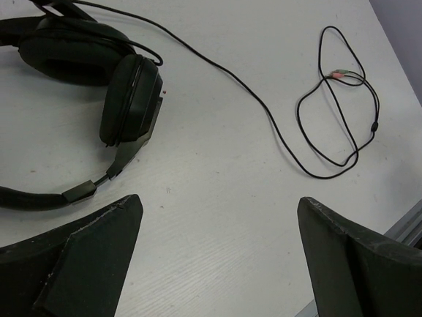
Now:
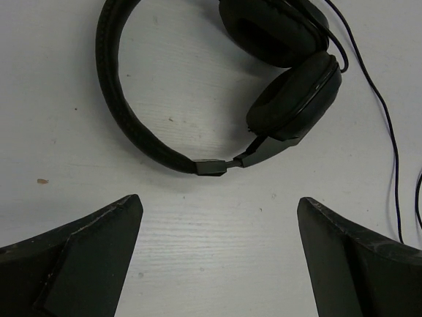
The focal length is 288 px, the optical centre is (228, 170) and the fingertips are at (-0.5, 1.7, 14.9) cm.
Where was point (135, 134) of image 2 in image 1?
out of view
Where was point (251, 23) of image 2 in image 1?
[57, 60]
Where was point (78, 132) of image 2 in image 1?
out of view
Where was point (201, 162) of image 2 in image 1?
[68, 191]
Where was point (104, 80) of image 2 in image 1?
out of view
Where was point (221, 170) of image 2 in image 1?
[91, 188]
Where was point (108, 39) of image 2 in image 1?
out of view
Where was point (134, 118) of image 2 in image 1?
out of view
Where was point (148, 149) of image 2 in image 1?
[9, 203]
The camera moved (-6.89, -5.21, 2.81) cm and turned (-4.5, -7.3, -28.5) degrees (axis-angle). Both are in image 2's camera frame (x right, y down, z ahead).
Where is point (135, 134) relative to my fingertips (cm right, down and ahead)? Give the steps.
In image 1: out of view, so can't triangulate
Depth by eye ≈ 19.9 cm
Right of the camera = (x − centre x) × depth ÷ focal length = (135 − 228) × 19.9 ÷ 288 = -6.4 cm
Down from the camera = (y − centre y) × depth ÷ focal length = (134 − 170) × 19.9 ÷ 288 = -2.5 cm
From the fingertips = (right, down, depth) − fingertips = (-6.4, -2.5, 19.9) − (-0.5, 1.7, 14.9) = (-5.9, -4.2, 5.0) cm
Between the fingers? no
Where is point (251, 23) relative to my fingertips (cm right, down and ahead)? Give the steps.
In image 1: (57, 60)
Lens distortion: small
Corrected for the turn = (57, 60) rotated by (4.5, 7.3, 28.5) degrees = (172, -19)
Parallax in x = 172 − 251 = -79 px
Pixels from centre = 172 − 228 = -56 px
Depth = (focal length × move right − pixels from centre × move ahead) ÷ parallax = (288 × (-6.89) − (-56) × 2.81) ÷ (-79) = (-1984.32 − (-157.36)) ÷ (-79) = -1826.96 ÷ (-79) = 23.1 cm
Right of the camera ≈ 1.8 cm
Down from the camera ≈ -12.0 cm
From the fingertips = (right, down, depth) − fingertips = (1.8, -12.0, 23.1) − (-0.5, 1.7, 14.9) = (2.3, -13.7, 8.2) cm
Between the fingers? no
